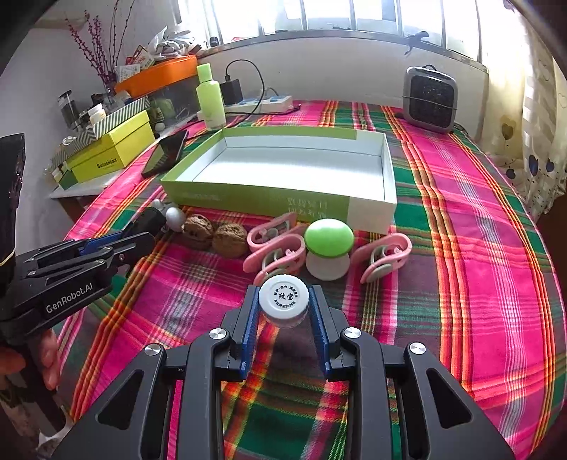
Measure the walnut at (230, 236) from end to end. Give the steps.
Actual size ≈ 2.7 cm
Endpoints: (230, 223), (230, 258)
Size in the image = 258 - 223 = 35 px
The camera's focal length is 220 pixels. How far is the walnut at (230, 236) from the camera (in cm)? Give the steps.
Depth = focal length * actual size / size in the image = 220 * 2.7 / 35 = 17.0 cm
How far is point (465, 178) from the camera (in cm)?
21.8
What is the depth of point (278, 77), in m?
0.538
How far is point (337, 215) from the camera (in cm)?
17.4
